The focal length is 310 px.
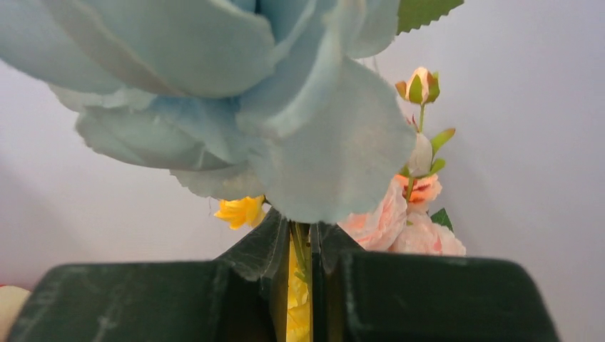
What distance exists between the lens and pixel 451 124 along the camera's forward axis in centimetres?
32.3

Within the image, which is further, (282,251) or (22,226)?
(22,226)

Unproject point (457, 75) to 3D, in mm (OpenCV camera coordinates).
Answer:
(160, -95, 307)

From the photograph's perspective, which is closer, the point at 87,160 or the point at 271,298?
the point at 271,298

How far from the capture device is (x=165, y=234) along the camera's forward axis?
1.430 feet

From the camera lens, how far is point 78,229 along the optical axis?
0.462 meters

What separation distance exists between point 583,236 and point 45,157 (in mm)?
688

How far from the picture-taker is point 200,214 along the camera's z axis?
415 millimetres

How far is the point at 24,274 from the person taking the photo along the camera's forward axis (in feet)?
1.683

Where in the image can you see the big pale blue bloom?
(235, 92)

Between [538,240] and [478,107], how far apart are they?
172mm

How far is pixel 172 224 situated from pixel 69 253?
0.201 meters

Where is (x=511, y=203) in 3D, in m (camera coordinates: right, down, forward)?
(0.236, 0.038, 0.337)

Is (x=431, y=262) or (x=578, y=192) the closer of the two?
(x=431, y=262)

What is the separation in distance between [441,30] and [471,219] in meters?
0.209

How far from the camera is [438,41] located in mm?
300

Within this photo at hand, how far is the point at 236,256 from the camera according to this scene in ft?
0.262

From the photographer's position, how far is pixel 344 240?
0.093 meters
